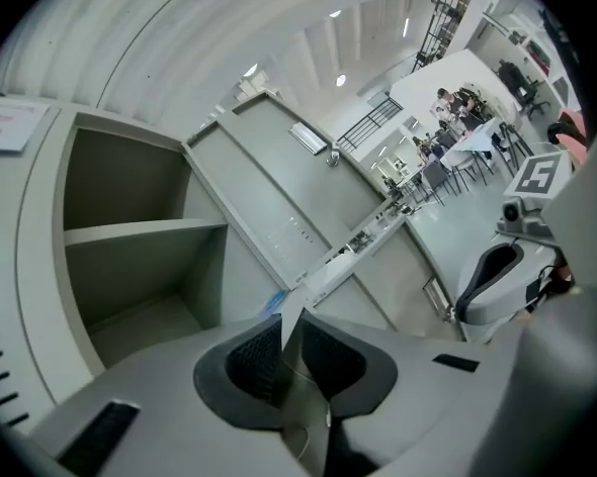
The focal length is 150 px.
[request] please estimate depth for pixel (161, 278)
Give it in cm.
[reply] 28.1 cm.
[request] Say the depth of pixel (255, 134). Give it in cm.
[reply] 28.7 cm.
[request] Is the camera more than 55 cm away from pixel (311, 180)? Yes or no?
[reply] No.
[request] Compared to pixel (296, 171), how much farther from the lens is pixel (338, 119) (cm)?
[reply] 534.4 cm.
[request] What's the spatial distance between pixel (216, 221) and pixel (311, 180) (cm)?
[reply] 21.1 cm.
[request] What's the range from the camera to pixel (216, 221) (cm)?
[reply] 29.3 cm.
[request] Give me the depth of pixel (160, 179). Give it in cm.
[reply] 29.2 cm.
